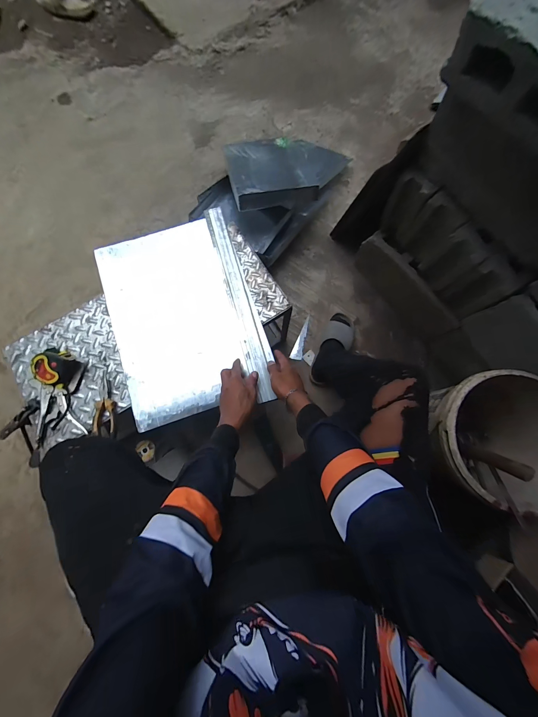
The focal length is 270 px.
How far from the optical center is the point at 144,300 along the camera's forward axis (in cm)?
70.1

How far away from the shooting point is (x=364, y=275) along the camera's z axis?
3.296 feet

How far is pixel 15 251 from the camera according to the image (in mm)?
1069

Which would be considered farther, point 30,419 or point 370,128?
point 370,128

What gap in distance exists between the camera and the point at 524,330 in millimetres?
647

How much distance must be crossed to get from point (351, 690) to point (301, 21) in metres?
2.216

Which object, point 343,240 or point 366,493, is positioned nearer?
point 366,493

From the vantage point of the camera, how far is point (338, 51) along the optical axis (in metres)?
1.358

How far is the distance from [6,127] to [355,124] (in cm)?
156.0

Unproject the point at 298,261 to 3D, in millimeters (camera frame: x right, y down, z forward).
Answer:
(114, -382, 1068)

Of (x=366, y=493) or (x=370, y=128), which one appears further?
(x=370, y=128)

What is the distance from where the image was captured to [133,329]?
2.259 feet

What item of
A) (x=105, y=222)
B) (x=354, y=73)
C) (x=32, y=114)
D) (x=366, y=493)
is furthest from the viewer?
(x=354, y=73)

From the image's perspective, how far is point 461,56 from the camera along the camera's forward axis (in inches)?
17.54

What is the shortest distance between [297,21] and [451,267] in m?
1.575

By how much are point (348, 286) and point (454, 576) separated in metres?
0.922

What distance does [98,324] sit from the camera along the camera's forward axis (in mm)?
693

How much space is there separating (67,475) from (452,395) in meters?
0.779

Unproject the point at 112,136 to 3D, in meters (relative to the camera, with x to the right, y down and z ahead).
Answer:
(-0.716, -1.015, 1.242)

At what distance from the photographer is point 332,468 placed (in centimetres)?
39.8

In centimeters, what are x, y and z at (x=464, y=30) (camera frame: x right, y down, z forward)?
(30.4, -51.1, 42.4)

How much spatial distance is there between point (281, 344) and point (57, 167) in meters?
1.278

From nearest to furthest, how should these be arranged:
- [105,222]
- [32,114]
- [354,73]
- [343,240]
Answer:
[343,240]
[105,222]
[32,114]
[354,73]
